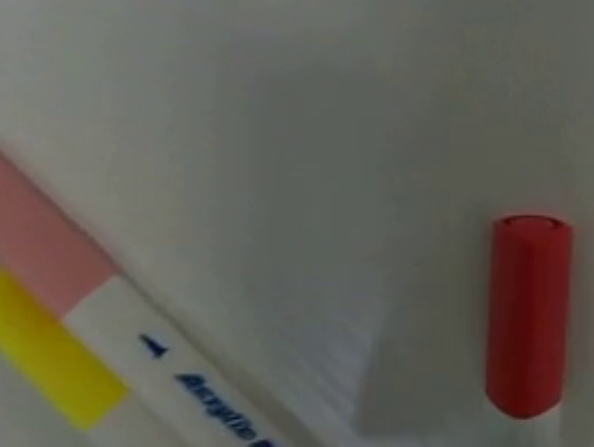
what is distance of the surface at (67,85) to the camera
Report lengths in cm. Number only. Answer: 15.7
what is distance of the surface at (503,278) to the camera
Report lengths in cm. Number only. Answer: 13.9
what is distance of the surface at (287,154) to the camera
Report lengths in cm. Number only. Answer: 14.9
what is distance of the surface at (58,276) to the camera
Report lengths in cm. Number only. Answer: 16.0
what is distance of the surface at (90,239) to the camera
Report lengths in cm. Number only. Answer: 16.3
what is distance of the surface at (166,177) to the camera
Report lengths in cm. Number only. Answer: 15.6
